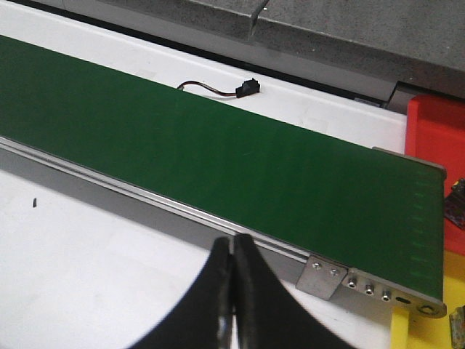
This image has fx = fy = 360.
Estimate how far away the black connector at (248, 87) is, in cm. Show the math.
Actual size ≈ 4.0 cm
Opposite edges: (235, 92), (259, 84)
Apparent size = sqrt((259 - 235)^2 + (92 - 84)^2) = 25 px
Depth = focal length * actual size / apparent size = 360 * 4.0 / 25 = 57.6 cm
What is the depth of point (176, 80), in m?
0.565
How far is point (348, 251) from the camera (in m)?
0.313
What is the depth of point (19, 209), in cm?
40.3
